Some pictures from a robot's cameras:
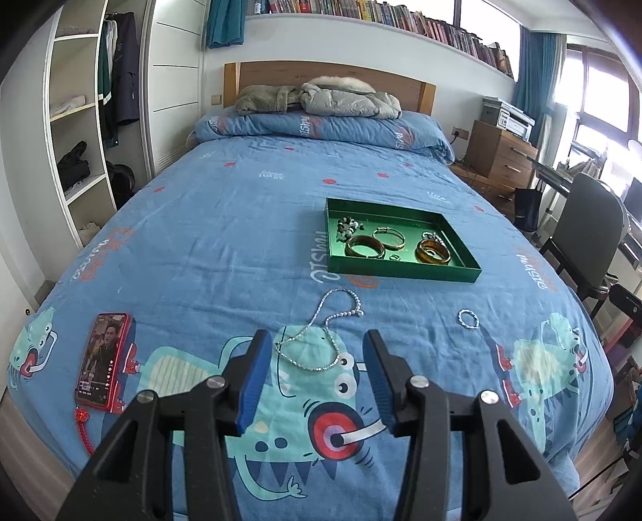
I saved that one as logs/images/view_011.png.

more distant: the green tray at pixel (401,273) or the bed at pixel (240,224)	The bed.
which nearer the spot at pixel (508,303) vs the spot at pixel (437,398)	The spot at pixel (437,398).
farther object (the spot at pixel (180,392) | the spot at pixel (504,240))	The spot at pixel (504,240).
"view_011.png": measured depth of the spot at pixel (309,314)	33.7 cm.
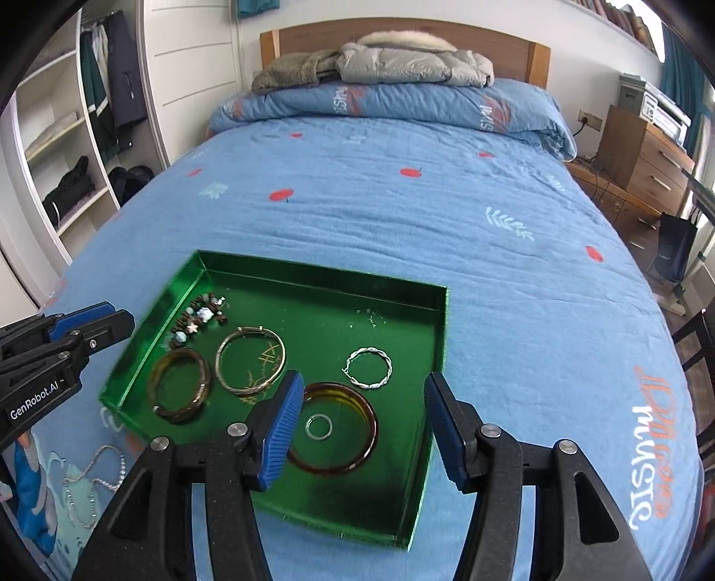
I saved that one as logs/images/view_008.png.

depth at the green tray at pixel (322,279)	28.0 cm.
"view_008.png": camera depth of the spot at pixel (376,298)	27.8 cm.
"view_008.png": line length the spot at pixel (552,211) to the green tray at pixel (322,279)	48.5 cm.
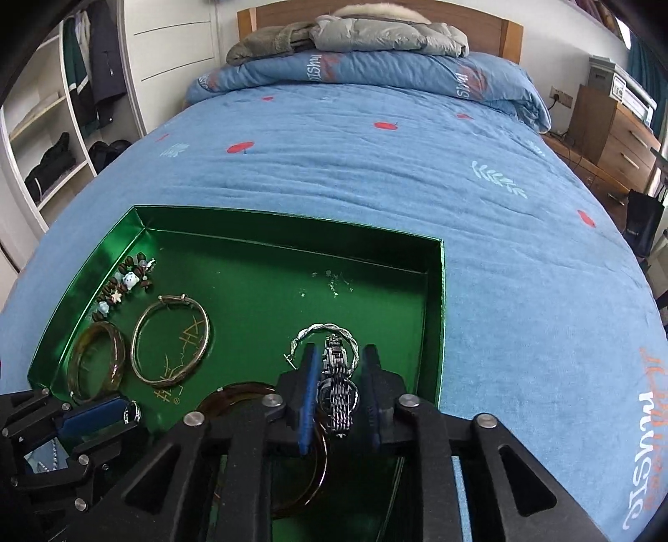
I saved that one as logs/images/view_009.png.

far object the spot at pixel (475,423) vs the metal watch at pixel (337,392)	The metal watch at pixel (337,392).
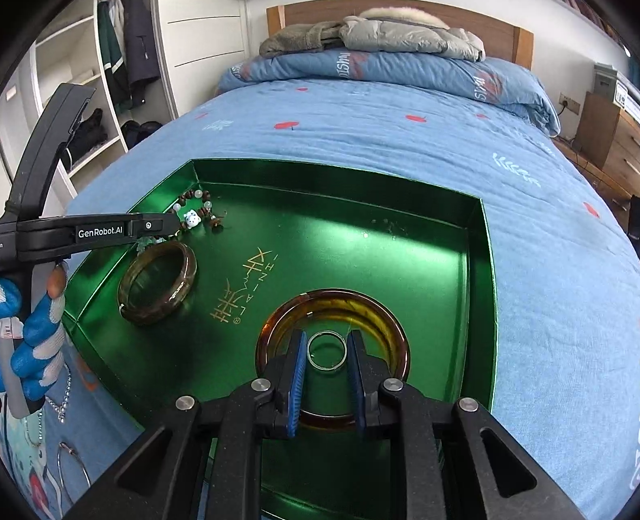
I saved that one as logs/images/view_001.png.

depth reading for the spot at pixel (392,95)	57.0 cm.
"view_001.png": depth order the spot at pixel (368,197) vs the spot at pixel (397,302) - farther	The spot at pixel (368,197).
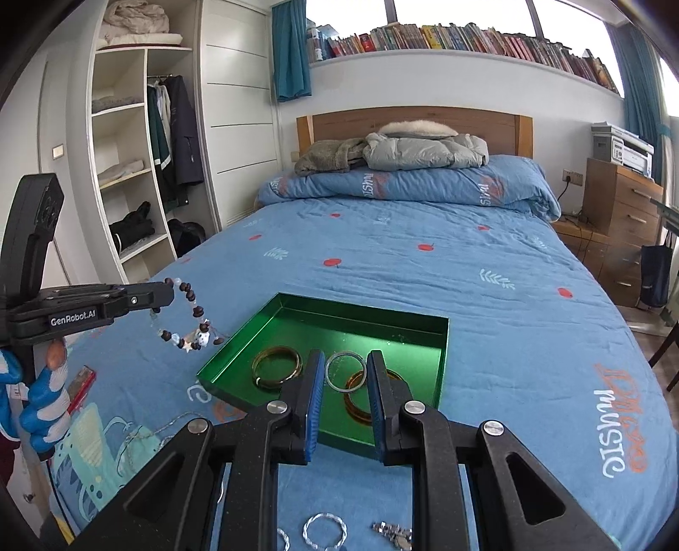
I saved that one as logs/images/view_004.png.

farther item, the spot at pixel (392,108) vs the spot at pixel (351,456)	The spot at pixel (392,108).
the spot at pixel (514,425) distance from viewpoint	23.0 cm.
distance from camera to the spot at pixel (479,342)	35.9 cm.
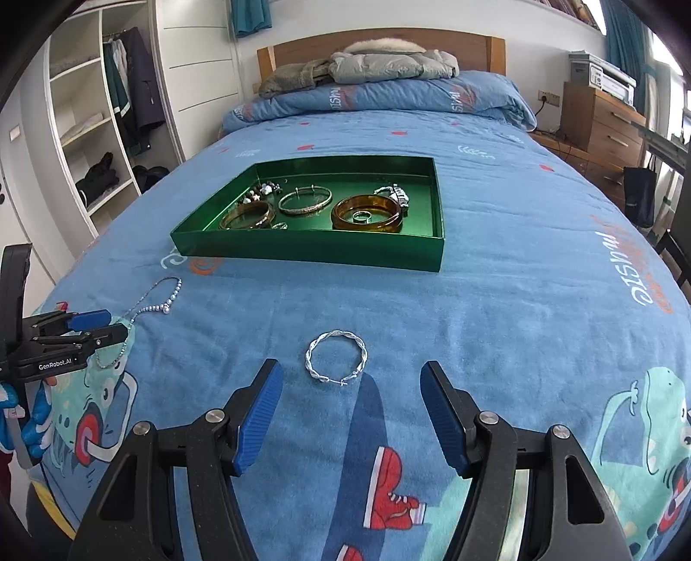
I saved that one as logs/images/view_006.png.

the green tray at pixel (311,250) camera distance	23.2 cm.
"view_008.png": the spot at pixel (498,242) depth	35.8 cm.
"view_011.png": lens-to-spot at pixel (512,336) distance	31.9 cm.
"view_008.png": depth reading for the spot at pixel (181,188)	52.1 cm.
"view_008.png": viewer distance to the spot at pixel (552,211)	44.3 cm.
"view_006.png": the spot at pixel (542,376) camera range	14.1 cm.
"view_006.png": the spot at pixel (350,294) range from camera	20.8 cm.
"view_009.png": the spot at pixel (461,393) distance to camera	12.8 cm.
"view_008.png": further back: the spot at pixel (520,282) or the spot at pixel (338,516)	The spot at pixel (520,282).
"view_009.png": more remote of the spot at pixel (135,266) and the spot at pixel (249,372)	The spot at pixel (135,266).
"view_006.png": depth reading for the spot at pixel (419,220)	27.7 cm.
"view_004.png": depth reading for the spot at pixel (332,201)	120.4 cm.
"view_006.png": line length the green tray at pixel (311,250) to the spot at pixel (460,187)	24.8 cm.
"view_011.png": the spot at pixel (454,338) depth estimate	31.8 cm.
